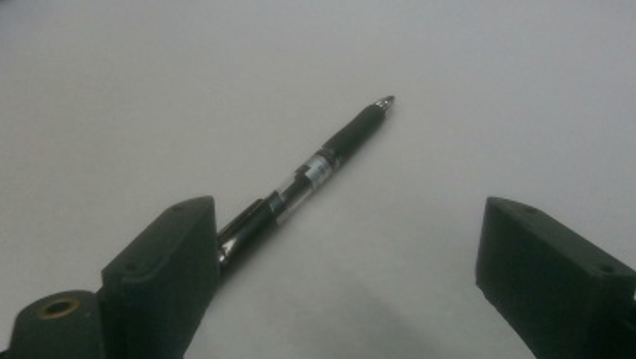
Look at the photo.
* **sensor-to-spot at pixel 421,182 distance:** 17.2 cm
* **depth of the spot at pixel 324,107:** 20.5 cm
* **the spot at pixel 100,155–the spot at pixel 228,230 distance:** 8.1 cm
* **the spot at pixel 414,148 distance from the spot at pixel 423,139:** 0.9 cm
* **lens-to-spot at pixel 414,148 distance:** 18.6 cm
